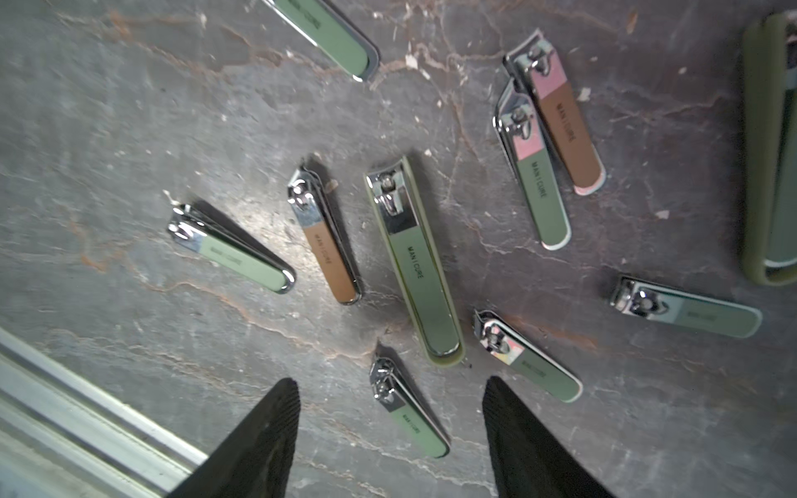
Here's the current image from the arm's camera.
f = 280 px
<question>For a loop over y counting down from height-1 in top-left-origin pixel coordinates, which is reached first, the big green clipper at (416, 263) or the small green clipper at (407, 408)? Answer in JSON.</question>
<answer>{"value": "the small green clipper"}</answer>
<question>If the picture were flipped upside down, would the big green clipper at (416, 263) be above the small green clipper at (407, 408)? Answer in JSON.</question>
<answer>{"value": "no"}</answer>
